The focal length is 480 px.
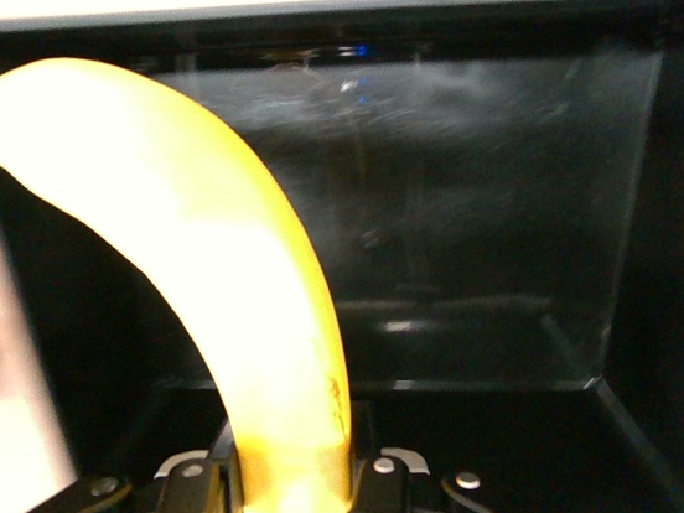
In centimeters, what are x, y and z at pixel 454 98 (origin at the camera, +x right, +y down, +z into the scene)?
(6.0, -8.5, 25.8)

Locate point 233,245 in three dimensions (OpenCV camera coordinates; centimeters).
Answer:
(-2.3, -0.2, 10.3)

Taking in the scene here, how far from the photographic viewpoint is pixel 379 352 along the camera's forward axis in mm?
322

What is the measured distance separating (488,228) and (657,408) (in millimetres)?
131

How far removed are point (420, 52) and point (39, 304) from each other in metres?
0.224

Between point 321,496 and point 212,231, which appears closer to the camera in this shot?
point 212,231

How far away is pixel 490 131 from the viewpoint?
10.38 inches

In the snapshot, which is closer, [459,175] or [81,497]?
[81,497]

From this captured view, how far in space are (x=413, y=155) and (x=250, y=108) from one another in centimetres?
9.5

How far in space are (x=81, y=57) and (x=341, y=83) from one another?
0.132 metres

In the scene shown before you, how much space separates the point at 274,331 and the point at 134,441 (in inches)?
8.92

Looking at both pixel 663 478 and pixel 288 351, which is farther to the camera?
pixel 663 478

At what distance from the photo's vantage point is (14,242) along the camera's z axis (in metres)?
0.203

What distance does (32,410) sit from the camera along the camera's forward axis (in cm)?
36.6

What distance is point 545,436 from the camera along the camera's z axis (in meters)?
0.284

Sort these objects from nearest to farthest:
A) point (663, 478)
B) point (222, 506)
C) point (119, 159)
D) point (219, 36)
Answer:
point (119, 159), point (222, 506), point (219, 36), point (663, 478)

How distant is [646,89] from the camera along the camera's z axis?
251mm

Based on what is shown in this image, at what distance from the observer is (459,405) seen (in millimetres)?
311

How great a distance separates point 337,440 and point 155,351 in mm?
234

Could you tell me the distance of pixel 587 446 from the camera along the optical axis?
275 mm

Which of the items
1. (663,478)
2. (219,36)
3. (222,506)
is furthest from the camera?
(663,478)

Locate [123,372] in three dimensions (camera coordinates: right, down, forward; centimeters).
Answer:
(-13.1, 6.9, 28.4)

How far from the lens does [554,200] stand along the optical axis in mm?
276
